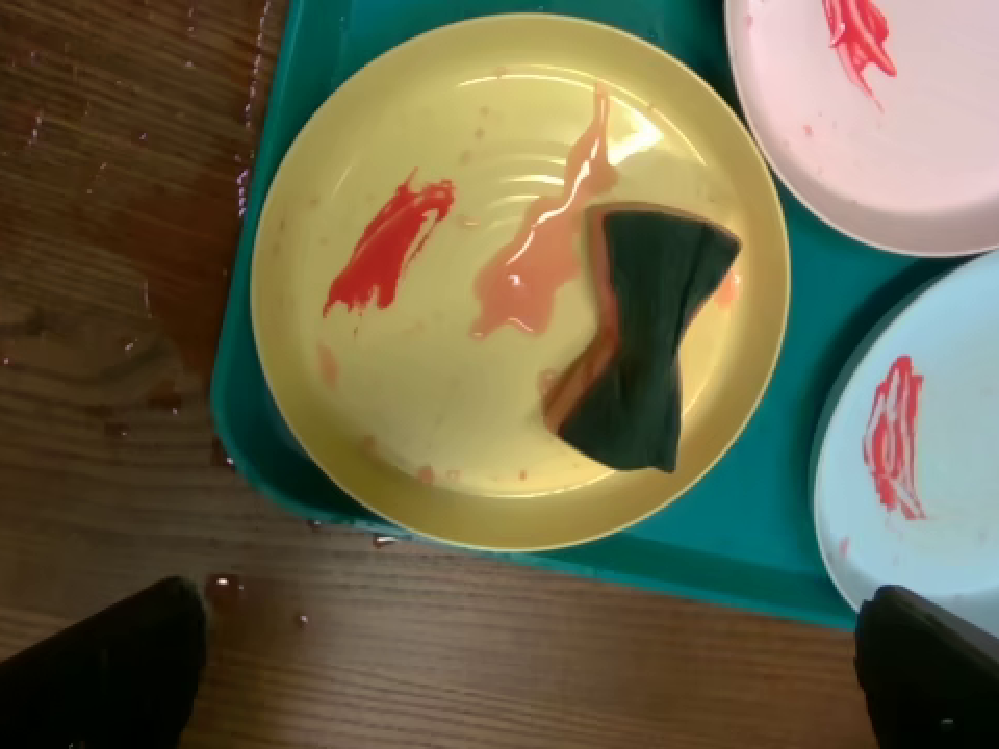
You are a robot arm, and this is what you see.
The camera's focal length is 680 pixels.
how much to nudge the hand left or right for the sponge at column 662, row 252
A. 1.7 in to the left B. 1.7 in to the right
-> B.
Identify whether the teal tray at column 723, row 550 is left or right of the gripper in the image.
A. left B. right
-> B.
How much more forward travel do the fingers need to be level with the teal tray?
A. 2.8 in B. 6.5 in C. 1.8 in D. 4.2 in
-> B.
